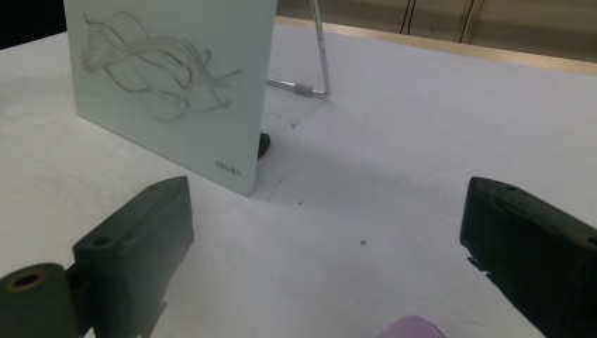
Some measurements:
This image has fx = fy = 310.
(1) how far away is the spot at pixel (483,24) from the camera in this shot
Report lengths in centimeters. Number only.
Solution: 125.2
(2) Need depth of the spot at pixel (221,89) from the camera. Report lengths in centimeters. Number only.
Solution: 18.8
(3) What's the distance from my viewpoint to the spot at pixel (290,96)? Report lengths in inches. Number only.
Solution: 11.9
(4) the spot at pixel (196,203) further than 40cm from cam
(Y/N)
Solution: N
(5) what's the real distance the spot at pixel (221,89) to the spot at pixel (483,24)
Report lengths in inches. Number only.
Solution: 56.9
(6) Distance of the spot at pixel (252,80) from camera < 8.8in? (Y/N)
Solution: Y
